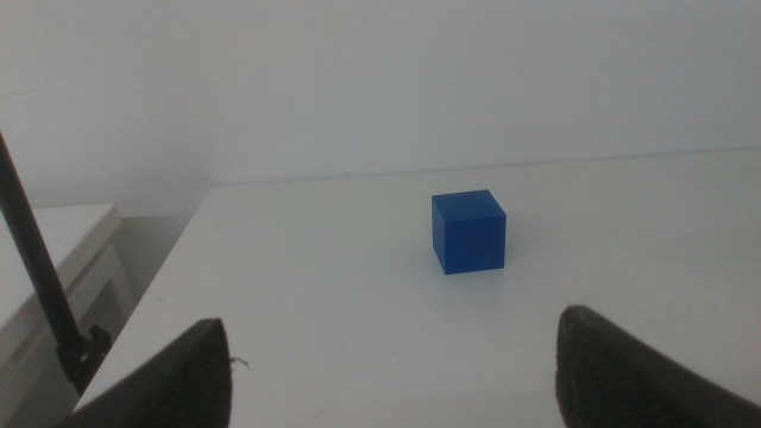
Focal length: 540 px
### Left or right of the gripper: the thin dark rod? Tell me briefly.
Left, I think.

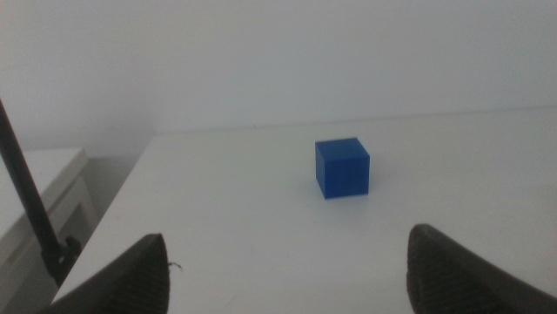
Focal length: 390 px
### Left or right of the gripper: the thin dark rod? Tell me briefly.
Left, I think.

